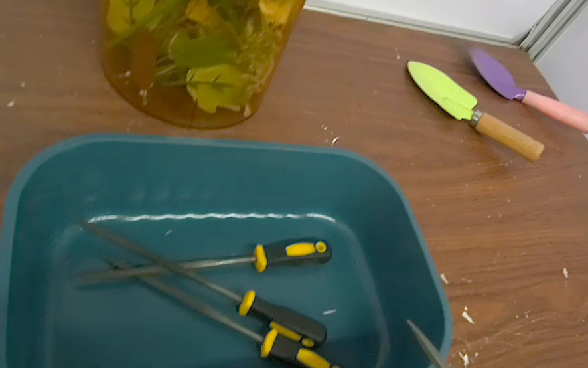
what depth is point (249, 113) at 41.4 cm
Order point (476, 219) and point (367, 346) by distance to the camera: which is closest? point (367, 346)
need distance point (476, 219) to point (367, 68) 21.0 cm
How far does the camera sit from point (18, 80)? 35.9 cm
